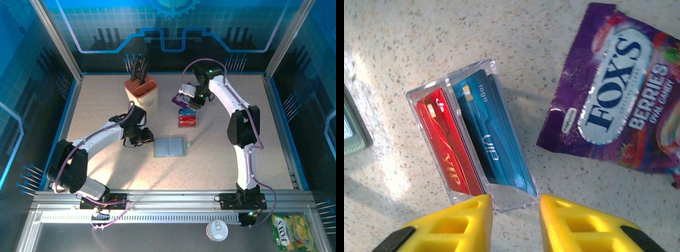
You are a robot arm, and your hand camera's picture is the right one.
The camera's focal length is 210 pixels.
**Is the spot at pixel x=449, y=89 more remote from the camera than the spot at pixel x=456, y=242? Return JSON.**
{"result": true}

**Say the depth of the cards at x=491, y=139. In inches, please. A rough figure will do. Return JSON.**
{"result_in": 6}

**What distance is there between the spot at pixel x=456, y=242 and the cards at x=491, y=139 (inches)? A rough figure will do. Return JSON.**
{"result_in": 4}

**what is distance between the spot at pixel x=354, y=158 and the spot at pixel x=449, y=89
In inches, please. A rough figure will do. Return JSON.**
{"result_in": 5}

**Find the depth of the spot at pixel x=388, y=228. In inches, please. A rough figure will do. Return JSON.**
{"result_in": 8}

**What's the spatial distance between the spot at pixel x=486, y=236 and the spot at pixel x=446, y=161 (inches)? A rough figure will do. Return JSON.**
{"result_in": 4}

**What margin of depth does the spot at pixel x=630, y=17 have over the spot at pixel x=486, y=236 (inches)? A rough figure will do. Return JSON.**
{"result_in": 4}

